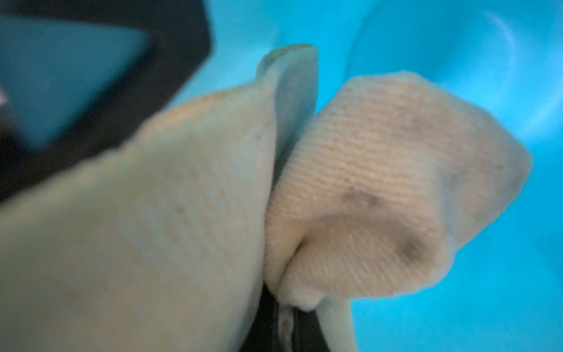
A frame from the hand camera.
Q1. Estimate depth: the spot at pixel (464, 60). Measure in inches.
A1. 5.7 inches

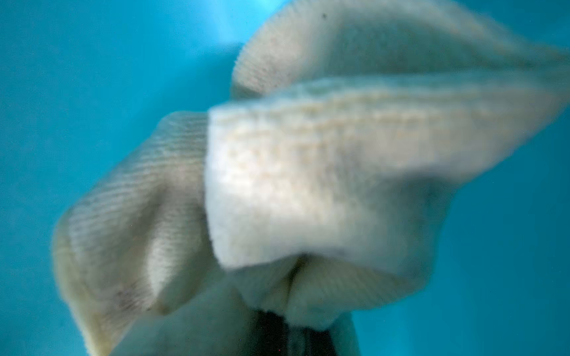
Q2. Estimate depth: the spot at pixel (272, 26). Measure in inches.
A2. 2.9 inches

